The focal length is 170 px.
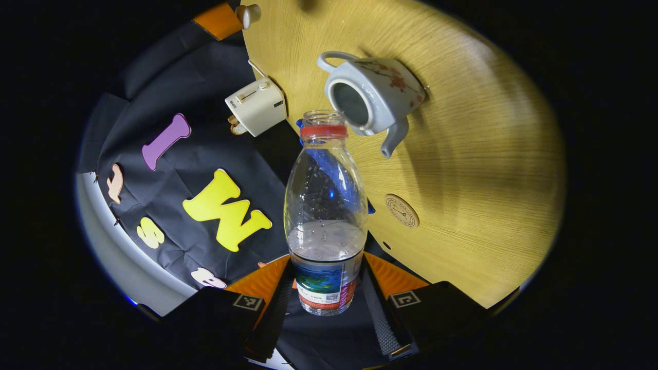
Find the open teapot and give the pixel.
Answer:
(372,95)

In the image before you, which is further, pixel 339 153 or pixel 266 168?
pixel 266 168

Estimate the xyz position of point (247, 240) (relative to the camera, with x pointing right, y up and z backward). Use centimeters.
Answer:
(-33.4, -24.4, -59.6)

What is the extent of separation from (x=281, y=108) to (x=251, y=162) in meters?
0.265

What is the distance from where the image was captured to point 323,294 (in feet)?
0.351

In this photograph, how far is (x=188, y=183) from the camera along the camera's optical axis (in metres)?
0.508

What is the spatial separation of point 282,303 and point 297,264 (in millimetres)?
38

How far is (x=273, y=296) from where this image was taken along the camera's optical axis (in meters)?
0.078

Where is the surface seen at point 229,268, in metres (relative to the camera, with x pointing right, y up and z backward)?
(-0.474, -0.435, -0.596)

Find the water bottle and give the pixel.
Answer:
[325, 205]

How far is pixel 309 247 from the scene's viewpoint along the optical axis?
101 millimetres

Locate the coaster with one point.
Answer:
[402, 210]

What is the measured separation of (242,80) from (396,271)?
0.772 metres

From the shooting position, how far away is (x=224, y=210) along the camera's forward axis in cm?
55.7

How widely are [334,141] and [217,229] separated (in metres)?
0.694

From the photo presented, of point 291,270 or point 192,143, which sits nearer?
point 291,270

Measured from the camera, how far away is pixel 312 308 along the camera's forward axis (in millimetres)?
116

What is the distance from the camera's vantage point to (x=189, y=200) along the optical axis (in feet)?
1.686

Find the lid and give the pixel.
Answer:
(249, 13)

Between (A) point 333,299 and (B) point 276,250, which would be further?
(B) point 276,250

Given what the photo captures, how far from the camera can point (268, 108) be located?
36.7cm
